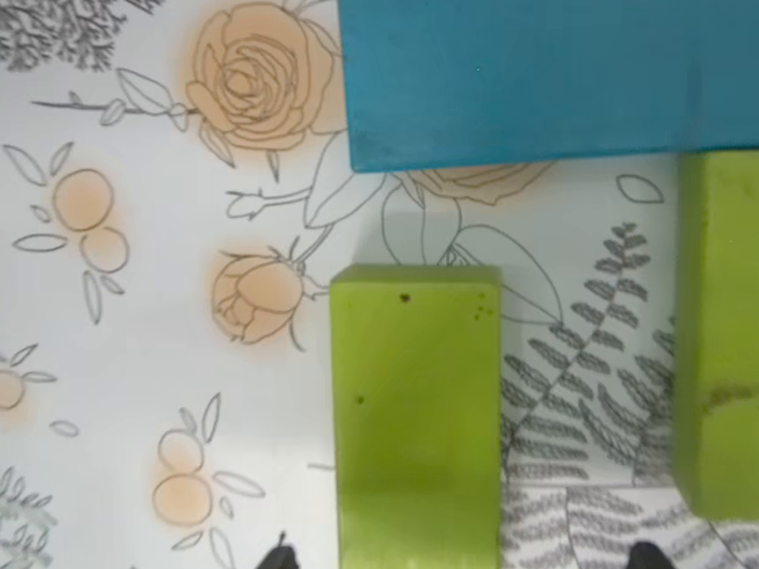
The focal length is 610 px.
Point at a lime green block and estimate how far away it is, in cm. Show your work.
Pixel: (413, 318)
Opposite edges: (336, 444), (499, 444)
Apparent size = 499 - 336 = 163 px
Actual size ≈ 2.9 cm
Depth = focal length * actual size / apparent size = 610 * 2.9 / 163 = 10.9 cm
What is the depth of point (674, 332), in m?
0.117
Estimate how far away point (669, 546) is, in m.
0.122
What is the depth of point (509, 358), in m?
0.120
